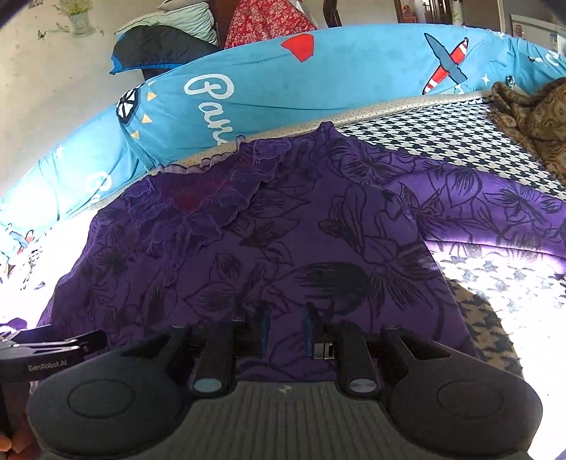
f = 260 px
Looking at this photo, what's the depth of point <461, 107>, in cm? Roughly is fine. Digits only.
37
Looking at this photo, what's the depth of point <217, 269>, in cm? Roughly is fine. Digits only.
25
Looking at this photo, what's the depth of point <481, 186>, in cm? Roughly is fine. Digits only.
22
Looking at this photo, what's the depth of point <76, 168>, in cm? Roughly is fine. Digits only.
41
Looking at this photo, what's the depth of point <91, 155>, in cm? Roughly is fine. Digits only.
40
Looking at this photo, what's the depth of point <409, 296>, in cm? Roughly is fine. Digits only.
17
